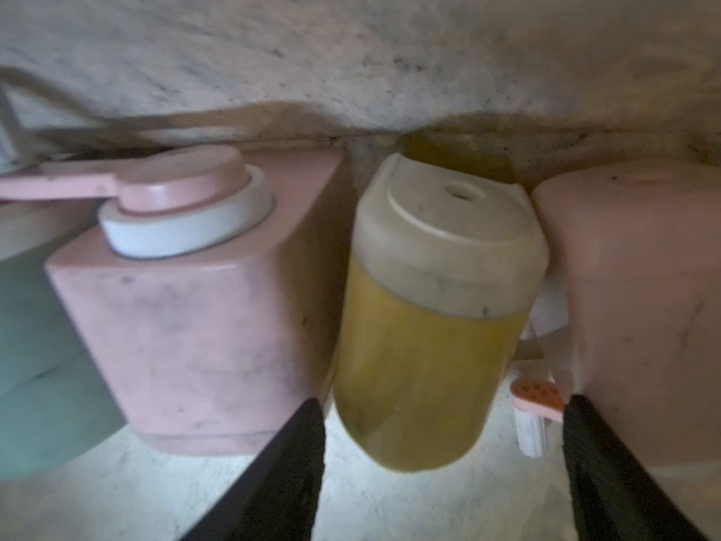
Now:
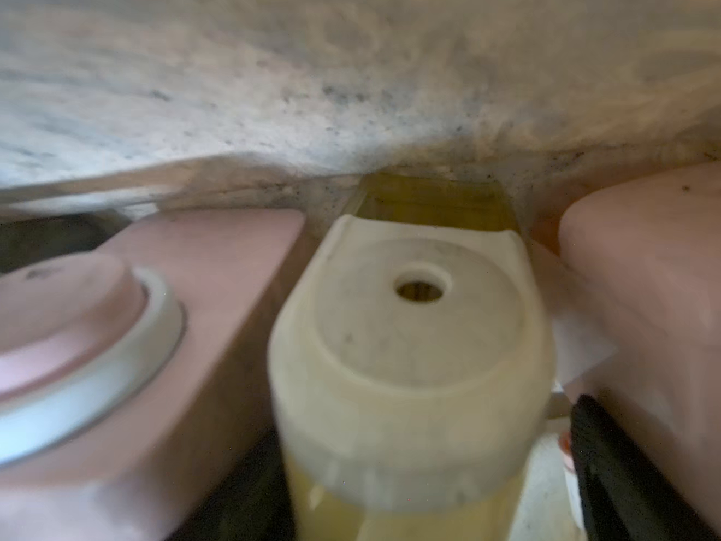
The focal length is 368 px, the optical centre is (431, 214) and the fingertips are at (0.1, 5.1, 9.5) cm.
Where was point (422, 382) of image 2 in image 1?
[470, 236]
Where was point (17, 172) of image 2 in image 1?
[148, 104]
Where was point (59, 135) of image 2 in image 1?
[192, 76]
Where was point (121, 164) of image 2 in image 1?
[223, 105]
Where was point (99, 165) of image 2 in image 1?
[207, 104]
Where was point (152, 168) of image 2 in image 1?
[244, 110]
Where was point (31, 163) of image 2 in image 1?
[161, 97]
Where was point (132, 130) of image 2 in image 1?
[244, 77]
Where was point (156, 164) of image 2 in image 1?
[248, 108]
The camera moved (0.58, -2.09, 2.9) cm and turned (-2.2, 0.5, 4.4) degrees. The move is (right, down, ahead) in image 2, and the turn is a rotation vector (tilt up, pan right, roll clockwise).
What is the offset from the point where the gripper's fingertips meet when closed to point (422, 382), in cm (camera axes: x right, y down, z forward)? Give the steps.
Match in image 1: (470, 236)
Lens distortion: small
With the camera's turn undone = (470, 236) rotated by (2.2, -0.5, -4.4) degrees = (468, 219)
Shift in y = 219 - 382 = -163 px
Pixels from centre = 219 - 214 = 5 px
Depth = (focal length × move down - pixels from centre × move ahead) / shift = (368 × (-2.09) - 5 × 2.9) / (-163) = (-769.12 - 14.5) / (-163) = -783.62 / (-163) = 4.8 cm
Right of the camera = (x - centre x) × depth / focal length = (422 - 431) × 4.8 / 368 = -0.1 cm
Down from the camera = (y - centre y) × depth / focal length = (382 - 214) × 4.8 / 368 = 2.2 cm
Offset = (right, down, depth) - fingertips = (-0.1, 2.2, 4.8) - (0.1, 5.1, 9.5) = (-0.2, -2.9, -4.7) cm
Would the fingertips close on that exact spot? no
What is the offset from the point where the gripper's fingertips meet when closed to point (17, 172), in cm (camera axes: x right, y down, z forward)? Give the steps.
Match in image 1: (148, 104)
Lens distortion: small
With the camera's turn undone = (148, 104) rotated by (2.2, -0.5, -4.4) degrees = (131, 110)
Shift in x = 131 - 17 = 114 px
Pixels from centre = 131 - 431 = -300 px
Depth = (focal length × move right - pixels from centre × move ahead) / shift = (368 × 0.58 - (-300) × 2.9) / 114 = (213.44 - (-870)) / 114 = 1083.44 / 114 = 9.5 cm
Right of the camera = (x - centre x) × depth / focal length = (17 - 431) × 9.5 / 368 = -10.7 cm
Down from the camera = (y - centre y) × depth / focal length = (172 - 214) × 9.5 / 368 = -1.1 cm
Offset = (right, down, depth) - fingertips = (-10.7, -1.1, 9.5) - (0.1, 5.1, 9.5) = (-10.8, -6.2, 0.0) cm
Would the fingertips close on that exact spot? no
